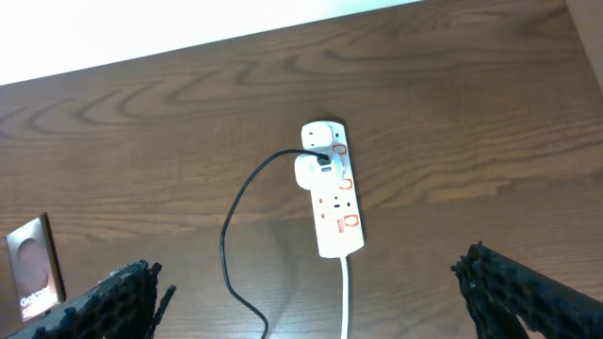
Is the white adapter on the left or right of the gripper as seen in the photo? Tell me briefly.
Hmm, right.
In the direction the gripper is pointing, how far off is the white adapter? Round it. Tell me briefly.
Around 12 in to go.
